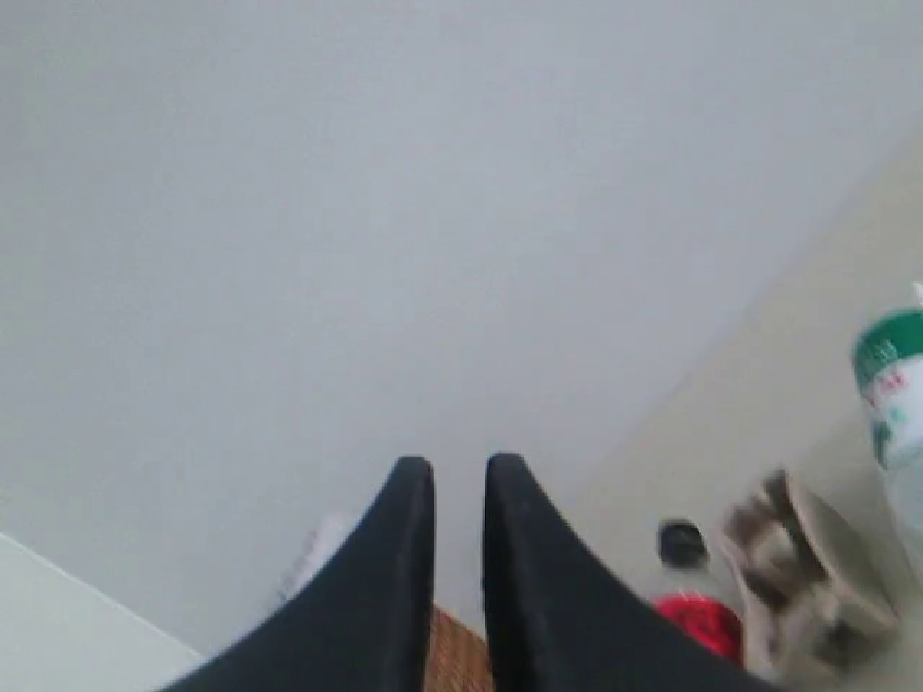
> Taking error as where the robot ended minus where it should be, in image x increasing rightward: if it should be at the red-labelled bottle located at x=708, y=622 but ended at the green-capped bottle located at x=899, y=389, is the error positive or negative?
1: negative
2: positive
2: positive
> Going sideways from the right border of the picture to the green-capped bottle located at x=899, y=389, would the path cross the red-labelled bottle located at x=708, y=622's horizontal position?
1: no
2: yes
1: no
